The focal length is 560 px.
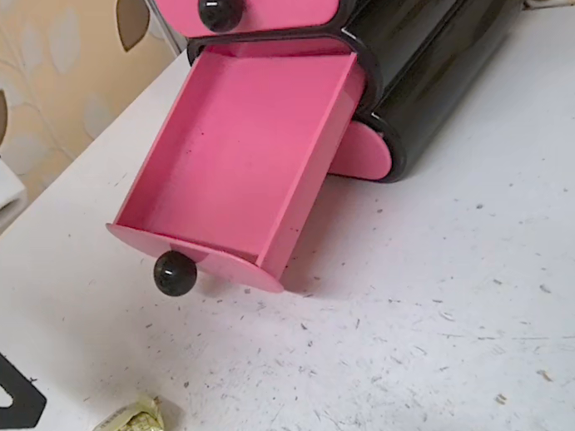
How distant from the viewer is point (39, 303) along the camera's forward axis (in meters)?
0.524

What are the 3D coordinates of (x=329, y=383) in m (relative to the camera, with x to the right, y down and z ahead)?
(0.025, 0.095, 0.329)

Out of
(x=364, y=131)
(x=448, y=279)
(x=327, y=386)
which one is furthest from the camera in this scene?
(x=364, y=131)

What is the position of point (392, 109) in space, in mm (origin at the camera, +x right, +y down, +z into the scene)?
(71, -66, 407)

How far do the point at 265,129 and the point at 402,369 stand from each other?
19.4 cm

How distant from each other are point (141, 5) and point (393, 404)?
0.732 meters

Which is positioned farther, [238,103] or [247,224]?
[238,103]

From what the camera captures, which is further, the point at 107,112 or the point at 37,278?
the point at 107,112

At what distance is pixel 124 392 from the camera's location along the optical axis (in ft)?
1.284

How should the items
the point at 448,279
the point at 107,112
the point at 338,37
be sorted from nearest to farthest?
the point at 448,279, the point at 338,37, the point at 107,112

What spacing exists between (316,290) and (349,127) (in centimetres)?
11.1

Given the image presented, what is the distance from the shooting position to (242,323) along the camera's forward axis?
0.394 meters

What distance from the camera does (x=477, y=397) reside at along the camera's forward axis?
0.945 ft

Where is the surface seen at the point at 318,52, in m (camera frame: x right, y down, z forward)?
(0.020, -0.104, 0.414)

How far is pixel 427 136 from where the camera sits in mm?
441

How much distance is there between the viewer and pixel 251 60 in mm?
459

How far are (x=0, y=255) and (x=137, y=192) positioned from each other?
28.9cm

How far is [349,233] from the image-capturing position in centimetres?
41.6

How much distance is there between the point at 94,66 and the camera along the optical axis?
816 millimetres

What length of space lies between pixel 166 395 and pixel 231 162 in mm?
167

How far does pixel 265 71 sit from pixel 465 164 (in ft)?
0.533

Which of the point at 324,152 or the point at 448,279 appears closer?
the point at 448,279

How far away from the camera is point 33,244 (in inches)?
24.19
